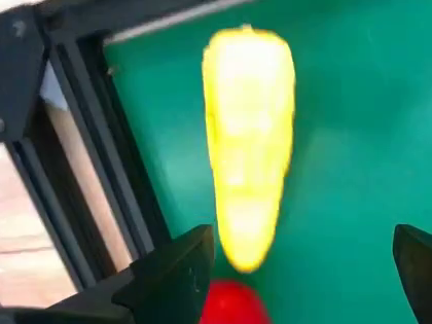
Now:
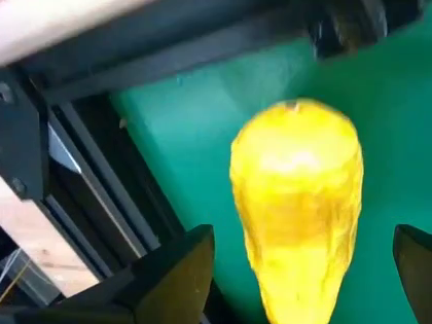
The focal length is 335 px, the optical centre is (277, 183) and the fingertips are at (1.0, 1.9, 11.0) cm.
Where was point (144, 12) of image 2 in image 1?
out of view
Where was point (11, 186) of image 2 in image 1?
out of view
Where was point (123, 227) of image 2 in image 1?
[99, 175]
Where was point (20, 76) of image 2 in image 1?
[35, 15]
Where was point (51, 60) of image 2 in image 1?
[62, 4]
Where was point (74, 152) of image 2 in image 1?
[66, 89]
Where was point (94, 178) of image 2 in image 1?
[79, 115]
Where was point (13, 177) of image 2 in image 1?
out of view
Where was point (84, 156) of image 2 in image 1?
[75, 93]
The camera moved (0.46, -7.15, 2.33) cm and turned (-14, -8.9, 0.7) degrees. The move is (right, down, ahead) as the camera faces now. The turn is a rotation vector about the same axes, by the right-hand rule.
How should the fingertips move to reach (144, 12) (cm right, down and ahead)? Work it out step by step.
Match in image 1: out of view, so can't triangulate
Depth by eye ≈ 9.1 cm
Right of the camera = (x - centre x) · depth / focal length = (144 - 277) · 9.1 / 335 = -3.6 cm
Down from the camera = (y - centre y) · depth / focal length = (12 - 183) · 9.1 / 335 = -4.6 cm
From the fingertips = (right, down, depth) - fingertips = (-3.6, -4.6, 9.1) - (1.0, 1.9, 11.0) = (-4.6, -6.5, -1.9) cm
Between the fingers? no
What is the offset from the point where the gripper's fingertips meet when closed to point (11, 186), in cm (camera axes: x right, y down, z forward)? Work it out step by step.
Match in image 1: out of view, so can't triangulate
Depth by eye ≈ 15.3 cm
Right of the camera ≈ -12.4 cm
Down from the camera ≈ 0.1 cm
From the fingertips = (right, down, depth) - fingertips = (-12.4, 0.1, 15.3) - (1.0, 1.9, 11.0) = (-13.4, -1.8, 4.3) cm
Between the fingers? no
